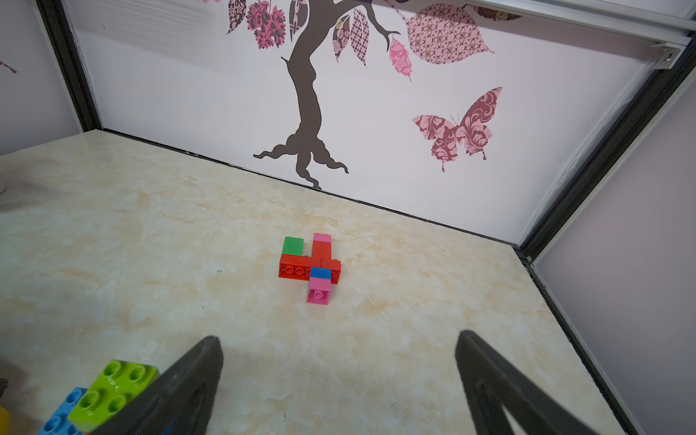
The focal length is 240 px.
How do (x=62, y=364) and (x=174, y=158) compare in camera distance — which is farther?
(x=174, y=158)

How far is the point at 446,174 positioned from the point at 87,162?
0.810 metres

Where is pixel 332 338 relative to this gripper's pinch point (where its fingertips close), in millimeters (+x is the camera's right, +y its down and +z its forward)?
(-9, 111, 233)

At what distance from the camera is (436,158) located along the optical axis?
0.580 m

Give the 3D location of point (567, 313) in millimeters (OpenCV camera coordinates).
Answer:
(466, 199, 497)

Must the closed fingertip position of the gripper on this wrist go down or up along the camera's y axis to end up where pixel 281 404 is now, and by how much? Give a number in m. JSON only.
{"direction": "down", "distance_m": 0.145}

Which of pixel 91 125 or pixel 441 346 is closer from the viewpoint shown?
pixel 441 346

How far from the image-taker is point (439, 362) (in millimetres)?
329

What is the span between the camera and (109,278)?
0.334 meters

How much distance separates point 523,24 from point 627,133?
0.274m

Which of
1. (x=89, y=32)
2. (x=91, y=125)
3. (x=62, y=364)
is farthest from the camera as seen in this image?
(x=91, y=125)

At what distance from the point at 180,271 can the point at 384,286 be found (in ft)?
1.053

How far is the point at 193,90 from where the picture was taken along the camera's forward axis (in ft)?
1.954

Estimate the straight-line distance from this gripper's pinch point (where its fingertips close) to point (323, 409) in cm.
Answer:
22.9

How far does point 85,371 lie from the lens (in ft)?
0.826

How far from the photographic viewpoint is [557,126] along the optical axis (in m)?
0.506

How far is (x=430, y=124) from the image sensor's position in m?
0.548

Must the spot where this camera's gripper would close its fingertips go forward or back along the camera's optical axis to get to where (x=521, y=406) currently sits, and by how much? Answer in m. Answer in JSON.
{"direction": "back", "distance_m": 0.032}

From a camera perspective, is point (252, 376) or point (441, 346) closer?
point (252, 376)

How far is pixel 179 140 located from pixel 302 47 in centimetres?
41.4

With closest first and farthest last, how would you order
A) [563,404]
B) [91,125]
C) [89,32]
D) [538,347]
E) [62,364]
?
1. [62,364]
2. [563,404]
3. [538,347]
4. [89,32]
5. [91,125]

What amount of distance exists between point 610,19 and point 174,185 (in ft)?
2.706

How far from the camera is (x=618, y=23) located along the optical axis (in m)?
0.380

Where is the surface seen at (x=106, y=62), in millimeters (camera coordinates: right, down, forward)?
(-570, -336, 596)

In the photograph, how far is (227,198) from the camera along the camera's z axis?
0.523 m

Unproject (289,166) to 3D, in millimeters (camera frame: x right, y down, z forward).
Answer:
(-131, -105, 648)

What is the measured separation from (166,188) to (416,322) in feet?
1.765
